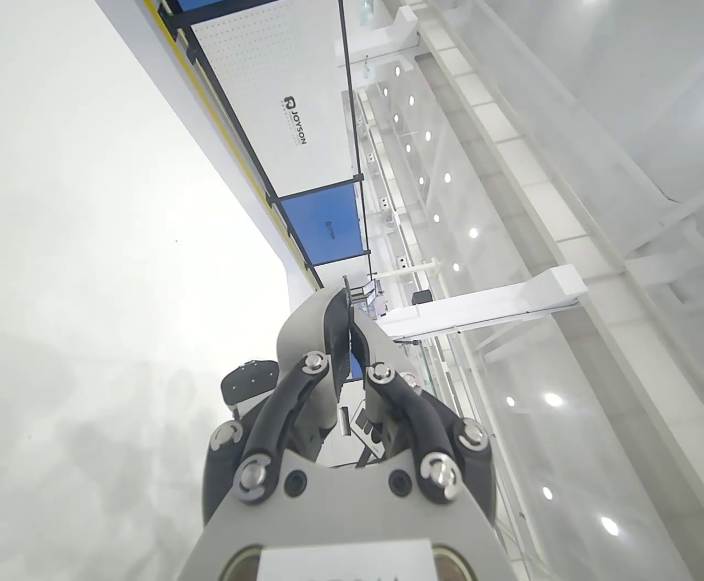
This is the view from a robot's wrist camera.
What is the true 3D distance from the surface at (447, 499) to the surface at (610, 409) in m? 4.1
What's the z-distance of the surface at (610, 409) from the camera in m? 2.7
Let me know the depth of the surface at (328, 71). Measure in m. 1.7
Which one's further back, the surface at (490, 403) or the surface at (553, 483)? surface at (490, 403)
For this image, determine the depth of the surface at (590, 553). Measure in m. 2.9
